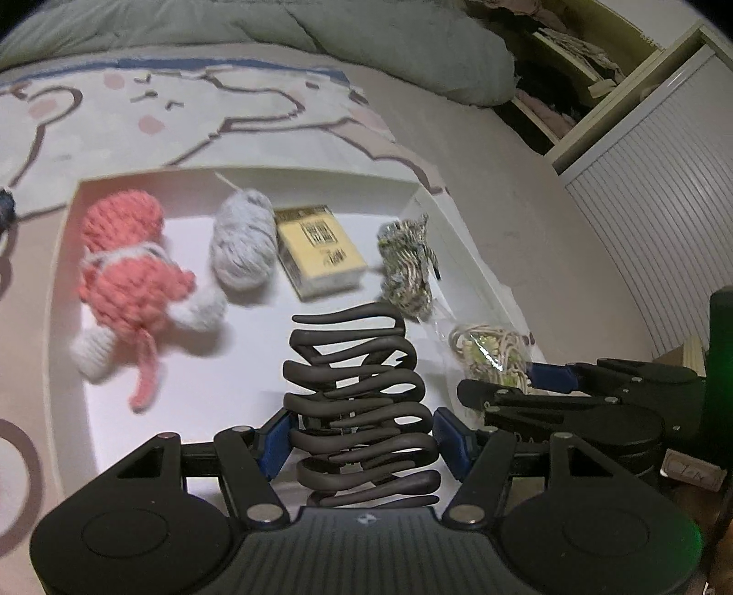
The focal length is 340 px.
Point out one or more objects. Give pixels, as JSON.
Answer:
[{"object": "white tray", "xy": [63, 256]}]

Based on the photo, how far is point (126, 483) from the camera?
0.197 ft

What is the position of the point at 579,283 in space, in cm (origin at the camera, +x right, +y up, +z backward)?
(42.7, 10.2, -58.4)

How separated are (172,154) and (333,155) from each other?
0.183m

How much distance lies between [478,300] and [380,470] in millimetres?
217

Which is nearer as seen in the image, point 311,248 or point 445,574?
point 445,574

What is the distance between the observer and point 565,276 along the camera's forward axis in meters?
0.558

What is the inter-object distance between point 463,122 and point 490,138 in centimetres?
8.8

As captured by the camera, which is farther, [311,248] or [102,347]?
[311,248]

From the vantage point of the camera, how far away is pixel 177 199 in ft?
0.718

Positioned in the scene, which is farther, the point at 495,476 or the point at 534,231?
the point at 534,231

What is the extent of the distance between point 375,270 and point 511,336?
0.450 feet

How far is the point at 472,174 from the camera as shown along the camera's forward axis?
55.8 centimetres

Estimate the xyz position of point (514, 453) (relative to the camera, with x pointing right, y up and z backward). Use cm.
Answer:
(4.2, -3.4, -8.6)

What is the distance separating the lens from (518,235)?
530mm

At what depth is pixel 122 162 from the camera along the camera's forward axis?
0.230 m

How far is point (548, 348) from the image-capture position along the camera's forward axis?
0.417m

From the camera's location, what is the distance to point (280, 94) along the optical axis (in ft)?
1.253
